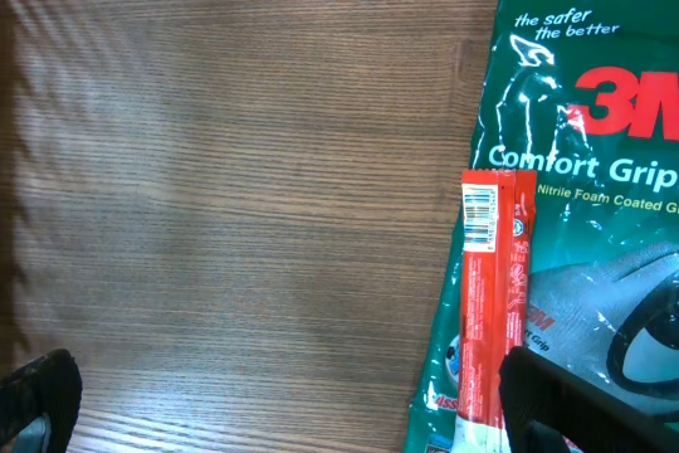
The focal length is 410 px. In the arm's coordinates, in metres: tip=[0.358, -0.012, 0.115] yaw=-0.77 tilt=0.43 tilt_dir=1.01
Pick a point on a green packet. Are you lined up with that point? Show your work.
Green packet: at (586, 108)
Going straight down, the gripper lands at: (312, 282)
Offset right in the image ~ 0.124 m
Offset up in the image ~ 0.086 m
Image right, in the arm's axes = (cos(yaw), sin(yaw)) = (cos(-0.77), sin(-0.77)) = (0.718, -0.696)
Image up, in the arm's axes = (-sin(yaw), cos(yaw)) = (0.696, 0.718)
Move = offset right * image right + offset up * image up = 0.124 * (0.718, -0.696) + 0.086 * (0.696, 0.718) = (0.149, -0.025) m
Goal = tip + move = (0.358, -0.012) + (0.149, -0.025) = (0.507, -0.037) m
Distance to move = sqrt(0.149**2 + (-0.025)**2) = 0.151 m
Lined up (within 0.02 m)? 0.151 >= 0.02, so no
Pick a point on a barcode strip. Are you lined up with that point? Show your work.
Barcode strip: at (480, 195)
Going straight down, the gripper lands at: (312, 282)
Offset right in the image ~ 0.081 m
Offset up in the image ~ 0.048 m
Image right, in the arm's axes = (cos(yaw), sin(yaw)) = (cos(-0.77), sin(-0.77)) = (0.718, -0.696)
Image up, in the arm's axes = (-sin(yaw), cos(yaw)) = (0.696, 0.718)
Move = offset right * image right + offset up * image up = 0.081 * (0.718, -0.696) + 0.048 * (0.696, 0.718) = (0.092, -0.022) m
Goal = tip + move = (0.358, -0.012) + (0.092, -0.022) = (0.450, -0.034) m
Distance to move = sqrt(0.092**2 + (-0.022)**2) = 0.095 m
Lined up (within 0.02 m)? 0.095 >= 0.02, so no
